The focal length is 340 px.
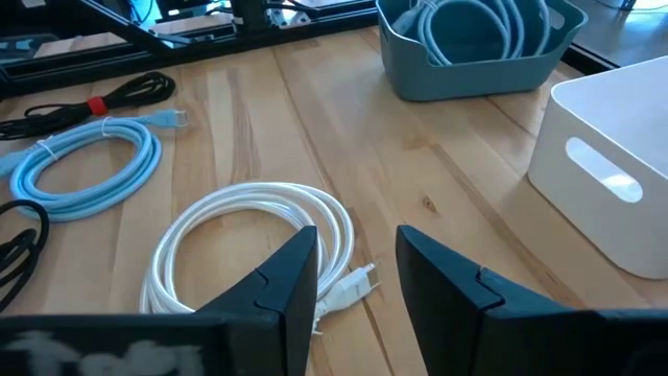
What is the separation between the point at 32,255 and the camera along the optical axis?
0.269 metres

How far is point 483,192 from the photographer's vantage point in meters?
0.296

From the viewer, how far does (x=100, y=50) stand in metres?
0.499

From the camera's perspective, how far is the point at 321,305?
21.9cm

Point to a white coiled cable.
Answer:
(251,242)

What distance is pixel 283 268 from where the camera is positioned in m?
0.076

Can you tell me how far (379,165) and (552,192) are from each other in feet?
0.481

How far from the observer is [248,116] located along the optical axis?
1.298ft

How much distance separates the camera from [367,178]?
12.46 inches

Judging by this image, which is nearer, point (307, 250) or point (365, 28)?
point (307, 250)

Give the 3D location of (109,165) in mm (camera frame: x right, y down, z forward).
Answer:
(-231, -22, 350)

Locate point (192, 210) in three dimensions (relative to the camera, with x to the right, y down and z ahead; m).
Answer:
(-0.113, 0.019, 0.276)

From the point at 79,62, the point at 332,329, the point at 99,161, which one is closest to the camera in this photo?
the point at 332,329

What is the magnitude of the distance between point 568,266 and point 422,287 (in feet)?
0.704

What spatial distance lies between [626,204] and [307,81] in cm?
34.8

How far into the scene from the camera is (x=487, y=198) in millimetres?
290

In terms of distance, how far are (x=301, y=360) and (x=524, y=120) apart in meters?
0.370
